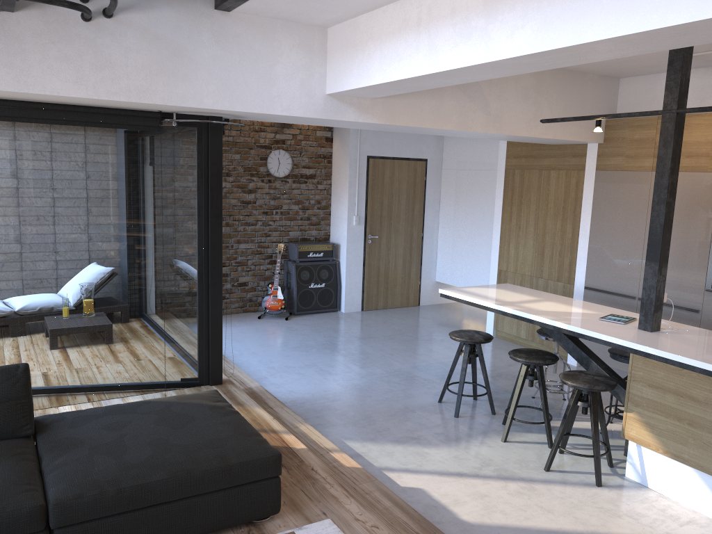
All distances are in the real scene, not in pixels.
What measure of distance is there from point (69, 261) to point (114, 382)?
3.17 feet

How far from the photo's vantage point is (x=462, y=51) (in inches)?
123

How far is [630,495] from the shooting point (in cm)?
375

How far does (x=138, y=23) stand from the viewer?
12.1 feet

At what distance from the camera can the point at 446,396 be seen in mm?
5336

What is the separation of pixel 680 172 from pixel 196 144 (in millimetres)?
4031

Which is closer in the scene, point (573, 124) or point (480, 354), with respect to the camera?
point (480, 354)

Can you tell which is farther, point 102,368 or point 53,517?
point 102,368

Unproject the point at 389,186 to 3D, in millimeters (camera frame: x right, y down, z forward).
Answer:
(454, -1233, 8469)

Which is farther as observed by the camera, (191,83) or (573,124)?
(573,124)

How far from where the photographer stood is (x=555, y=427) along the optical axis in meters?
4.76

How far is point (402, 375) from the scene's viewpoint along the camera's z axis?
19.2 feet

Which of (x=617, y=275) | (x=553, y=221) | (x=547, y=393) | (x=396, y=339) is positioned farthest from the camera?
(x=396, y=339)

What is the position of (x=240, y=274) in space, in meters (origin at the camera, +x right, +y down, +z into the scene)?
(-1.52, -0.02, 8.07)

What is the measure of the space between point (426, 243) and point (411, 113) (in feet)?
14.2

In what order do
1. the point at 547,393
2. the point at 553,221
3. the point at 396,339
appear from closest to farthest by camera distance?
1. the point at 547,393
2. the point at 553,221
3. the point at 396,339

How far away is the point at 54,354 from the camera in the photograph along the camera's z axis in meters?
4.54

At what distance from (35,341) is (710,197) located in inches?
213

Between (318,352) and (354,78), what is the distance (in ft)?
10.7

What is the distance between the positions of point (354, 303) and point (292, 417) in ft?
13.4

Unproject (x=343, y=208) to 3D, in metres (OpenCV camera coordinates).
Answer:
(-0.17, -0.91, 8.32)

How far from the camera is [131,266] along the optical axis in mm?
4566

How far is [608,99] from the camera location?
19.3 feet
